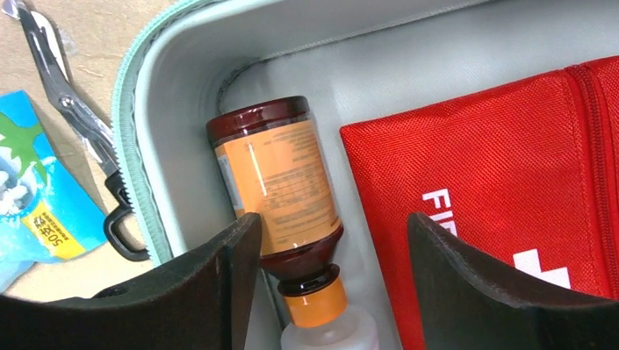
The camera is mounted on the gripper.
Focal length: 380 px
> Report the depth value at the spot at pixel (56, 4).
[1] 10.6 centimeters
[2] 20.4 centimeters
2
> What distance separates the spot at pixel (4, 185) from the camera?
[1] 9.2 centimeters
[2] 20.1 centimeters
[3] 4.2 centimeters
2
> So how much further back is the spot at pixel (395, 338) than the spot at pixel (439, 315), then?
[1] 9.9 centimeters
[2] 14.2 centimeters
1
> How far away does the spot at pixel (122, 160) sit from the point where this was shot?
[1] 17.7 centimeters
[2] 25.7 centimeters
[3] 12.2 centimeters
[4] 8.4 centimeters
3
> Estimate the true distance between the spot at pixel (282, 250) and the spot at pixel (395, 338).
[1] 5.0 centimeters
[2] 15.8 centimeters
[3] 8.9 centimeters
3
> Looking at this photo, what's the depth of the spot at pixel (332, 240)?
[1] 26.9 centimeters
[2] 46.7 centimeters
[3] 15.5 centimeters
3
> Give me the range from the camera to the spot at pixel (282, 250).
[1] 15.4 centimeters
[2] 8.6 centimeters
1
